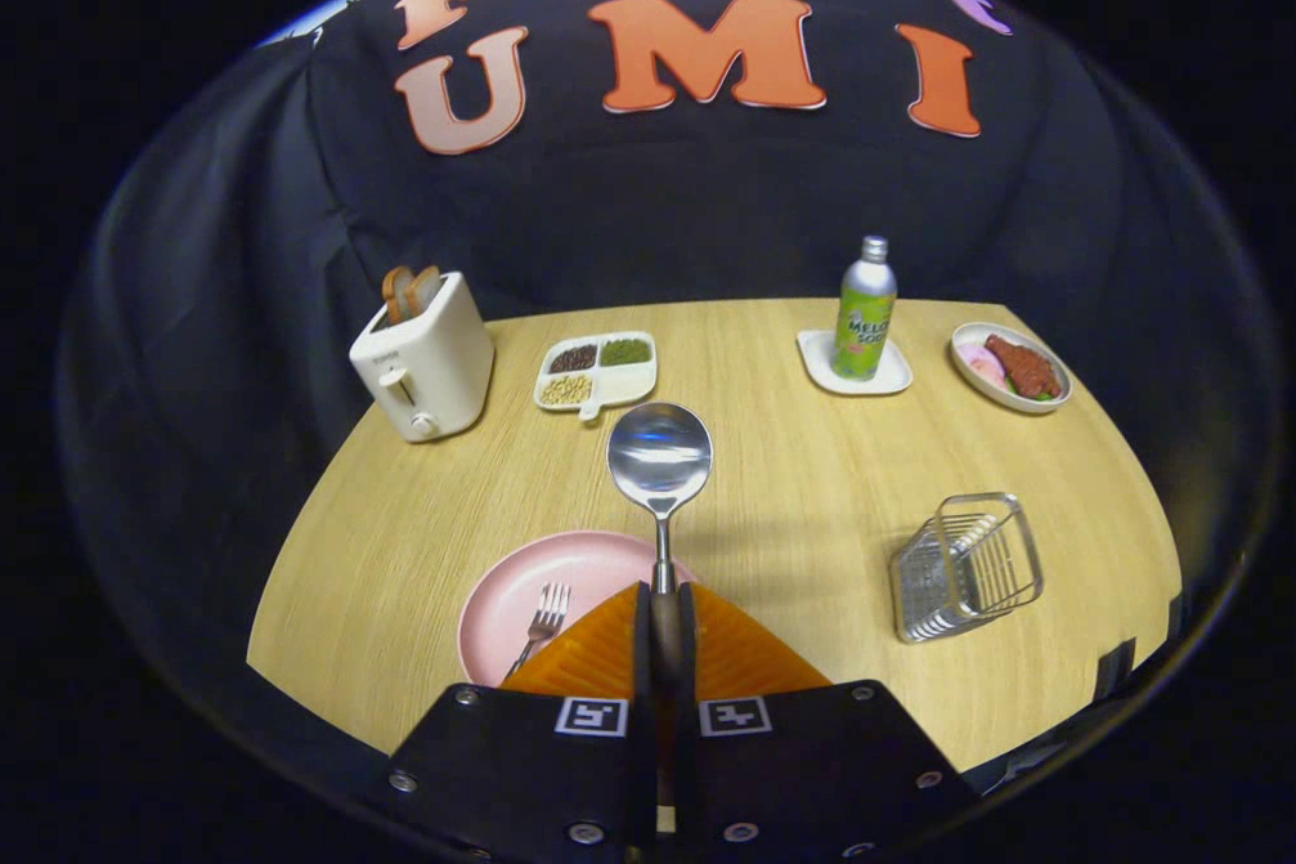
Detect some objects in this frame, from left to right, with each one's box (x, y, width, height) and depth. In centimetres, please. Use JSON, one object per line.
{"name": "white toaster", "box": [349, 272, 145, 171], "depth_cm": 42.7}
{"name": "bread slice", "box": [381, 265, 33, 59], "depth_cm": 42.5}
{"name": "bread slice", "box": [403, 265, 38, 54], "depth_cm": 42.5}
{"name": "pink plate", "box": [458, 531, 197, 155], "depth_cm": 33.6}
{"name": "silver fork", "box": [507, 583, 63, 93], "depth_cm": 31.1}
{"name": "white divided tray", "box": [533, 331, 125, 90], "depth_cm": 52.4}
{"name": "green bottle", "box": [831, 236, 66, 144], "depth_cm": 39.3}

